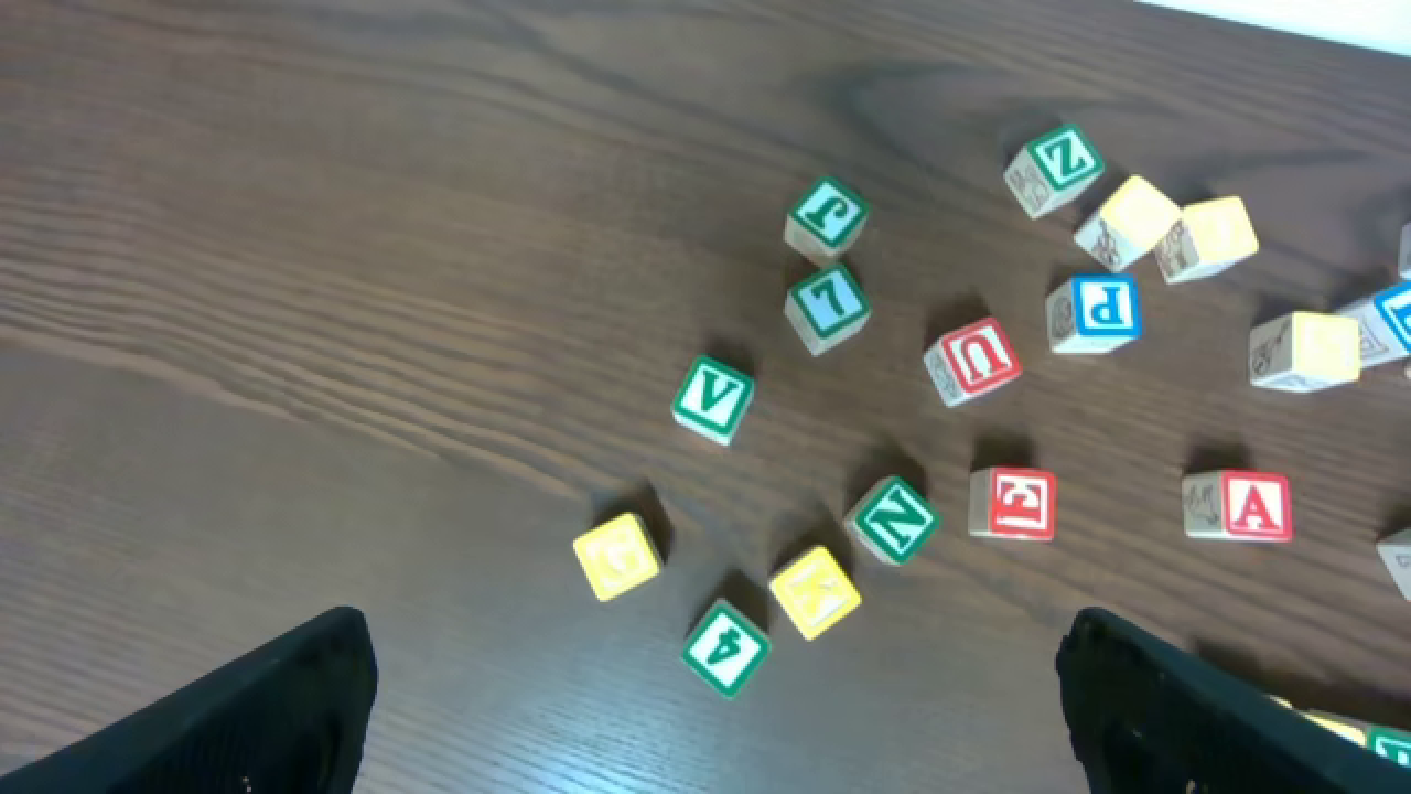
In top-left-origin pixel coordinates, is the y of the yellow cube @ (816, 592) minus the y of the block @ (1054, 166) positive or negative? positive
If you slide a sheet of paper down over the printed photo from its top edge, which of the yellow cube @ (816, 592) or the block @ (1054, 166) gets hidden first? the block
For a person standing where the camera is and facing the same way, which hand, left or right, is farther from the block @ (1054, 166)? left
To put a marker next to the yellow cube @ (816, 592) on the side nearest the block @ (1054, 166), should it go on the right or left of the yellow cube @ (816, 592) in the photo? right
